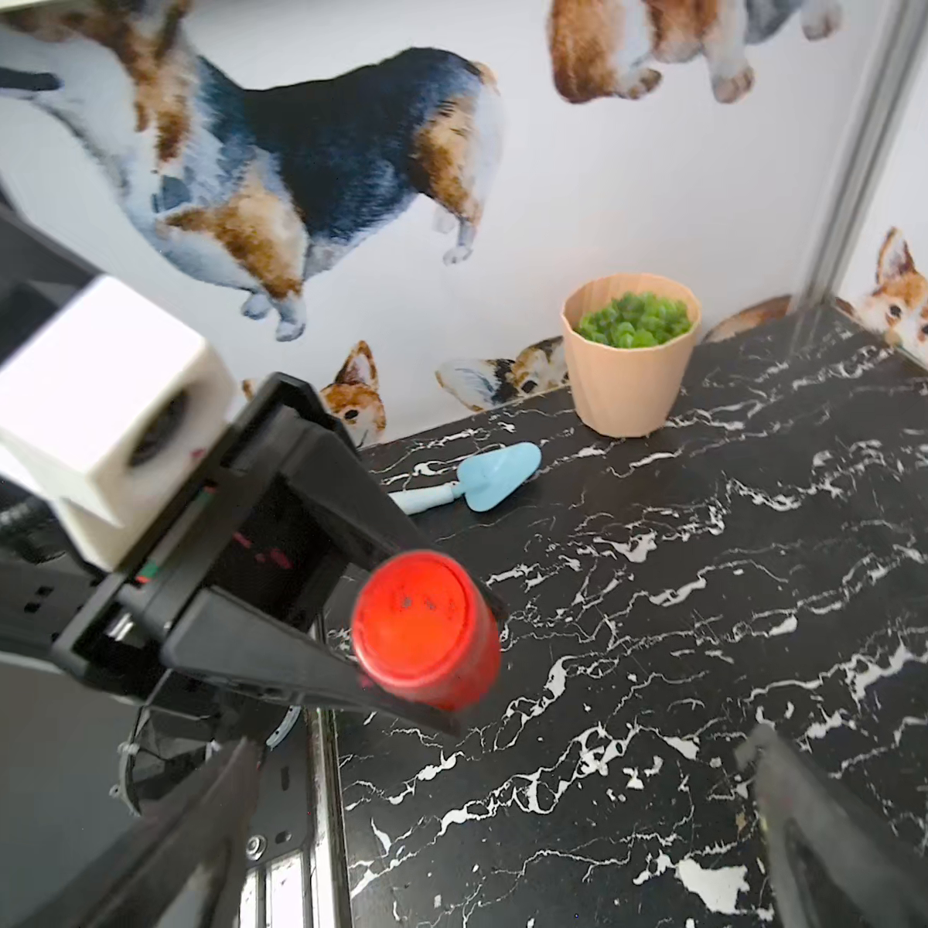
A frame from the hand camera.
<question>Tool tip moves 0.62 in along its heading. Still short of the red paint jar at [423, 620] afterwards? Return a boolean.</question>
<answer>true</answer>
<question>need to line the fingers up with the red paint jar at [423, 620], which way, left or right?</question>
<answer>left</answer>
<question>How far must the jaws travel forward to reach the level of the light blue plastic scoop at [490, 475] in inches?</question>
<answer>16.3 in</answer>
<question>Please say whether the light blue plastic scoop at [490, 475] lies to the right of the robot's hand. Return a boolean.</question>
<answer>false</answer>
